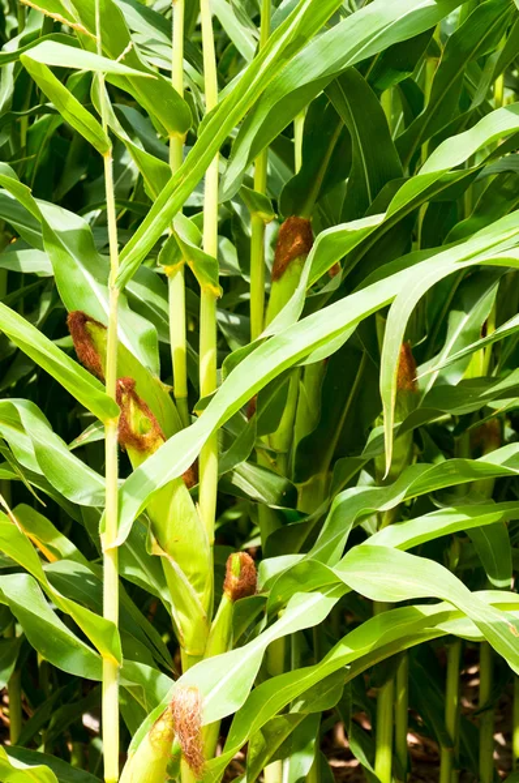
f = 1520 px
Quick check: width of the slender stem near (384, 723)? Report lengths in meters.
0.02 m.
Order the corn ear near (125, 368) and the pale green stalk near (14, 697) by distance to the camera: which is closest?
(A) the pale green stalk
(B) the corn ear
(B) the corn ear
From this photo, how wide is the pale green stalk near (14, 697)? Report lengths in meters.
0.02 m.
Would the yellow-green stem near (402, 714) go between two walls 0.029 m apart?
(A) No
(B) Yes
(B) Yes
